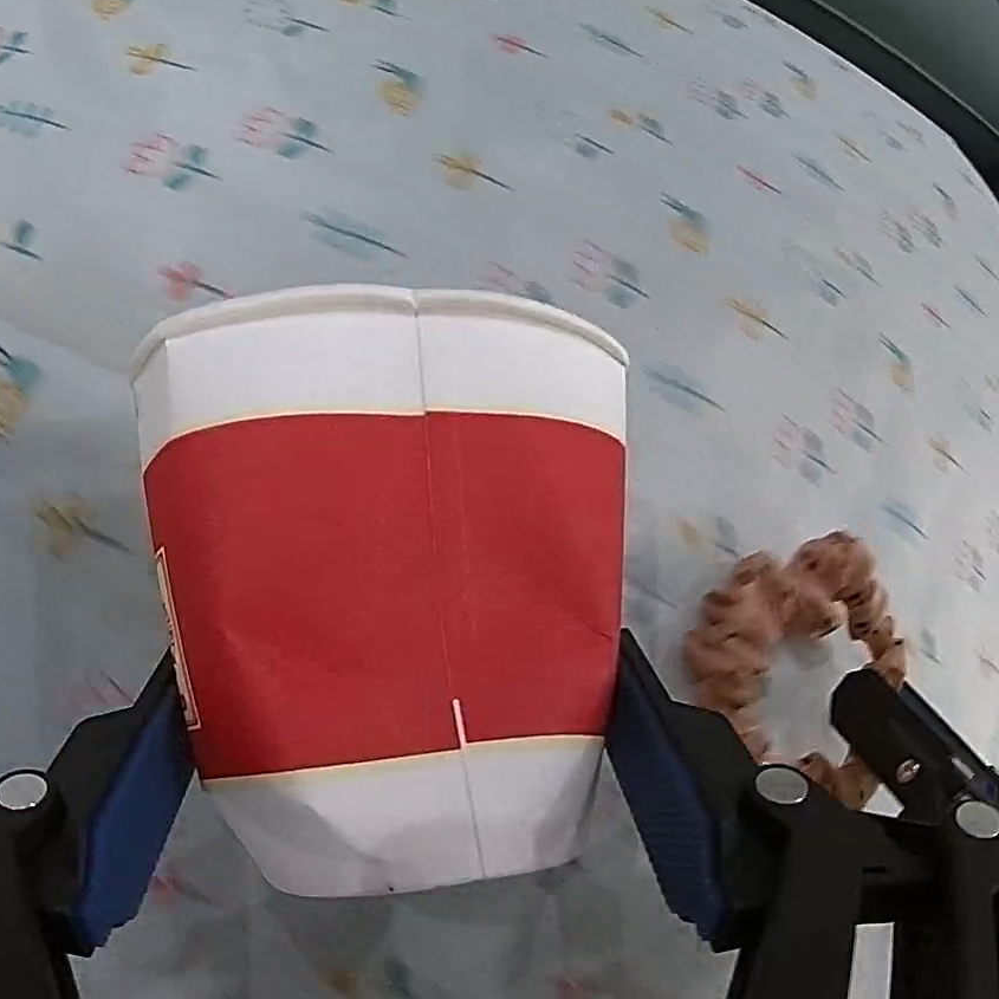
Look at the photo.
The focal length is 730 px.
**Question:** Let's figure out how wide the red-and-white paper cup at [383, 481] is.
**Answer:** To fit around the red-and-white paper cup at [383, 481], the fingers should spread 2.7 in.

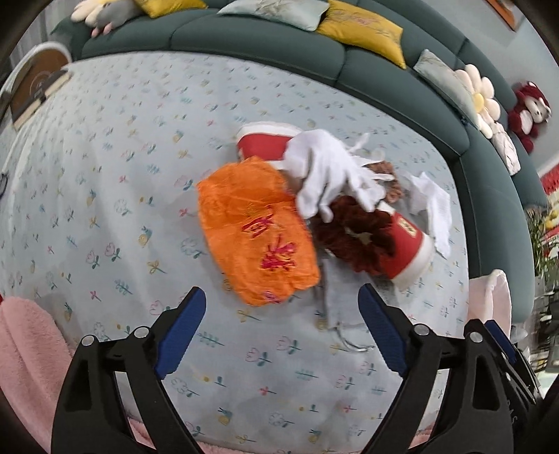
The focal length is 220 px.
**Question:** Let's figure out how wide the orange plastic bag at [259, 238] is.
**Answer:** To fit around the orange plastic bag at [259, 238], the fingers should spread 3.4 in.

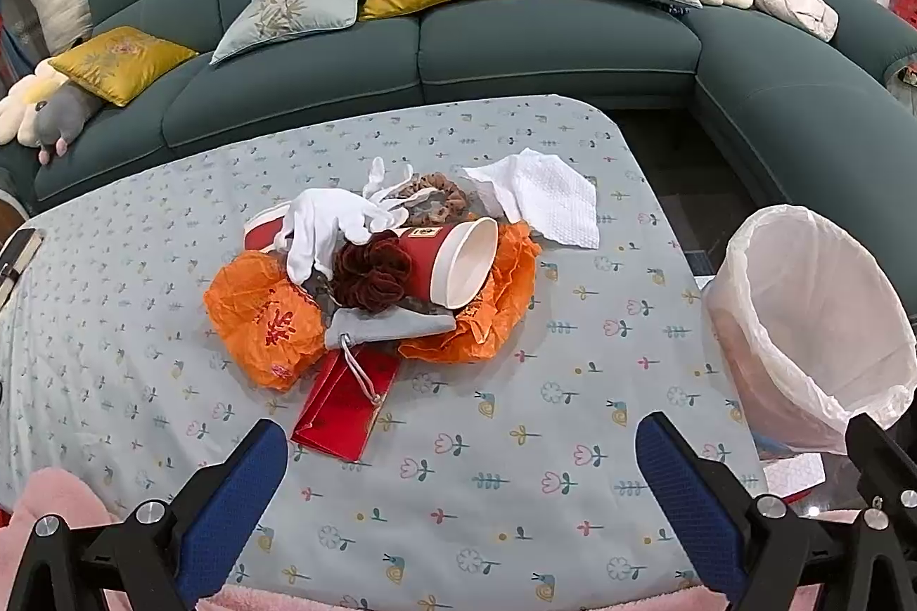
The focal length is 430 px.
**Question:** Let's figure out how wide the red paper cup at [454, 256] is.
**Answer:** To fit around the red paper cup at [454, 256], the fingers should spread 2.7 in.

